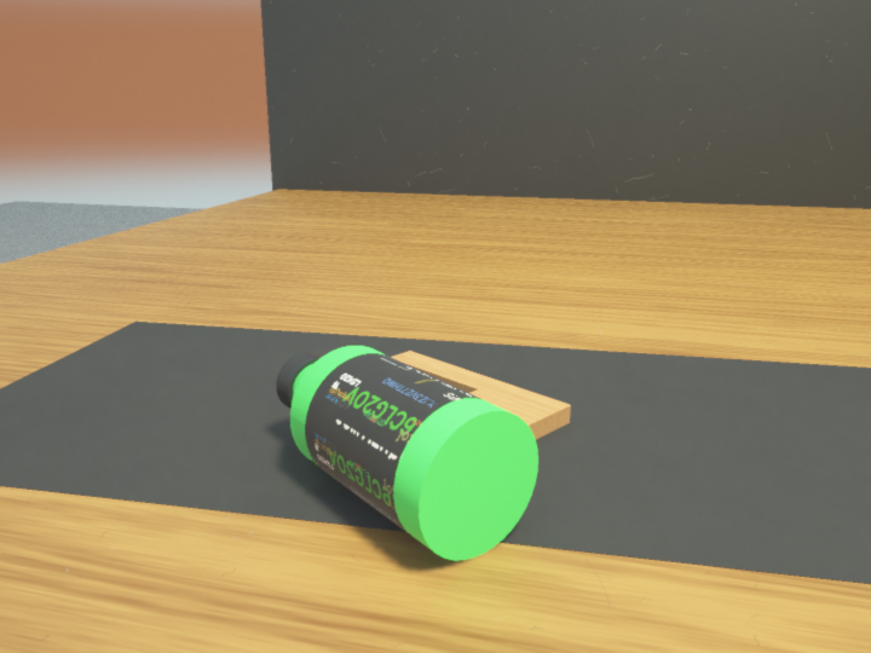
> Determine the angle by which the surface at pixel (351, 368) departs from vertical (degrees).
70 deg.
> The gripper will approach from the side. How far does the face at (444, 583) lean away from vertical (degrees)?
90 deg.
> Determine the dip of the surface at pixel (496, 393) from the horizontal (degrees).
0 deg.
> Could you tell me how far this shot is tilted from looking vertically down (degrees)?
73 deg.
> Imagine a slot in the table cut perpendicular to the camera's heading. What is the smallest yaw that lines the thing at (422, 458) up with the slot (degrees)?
52 deg.
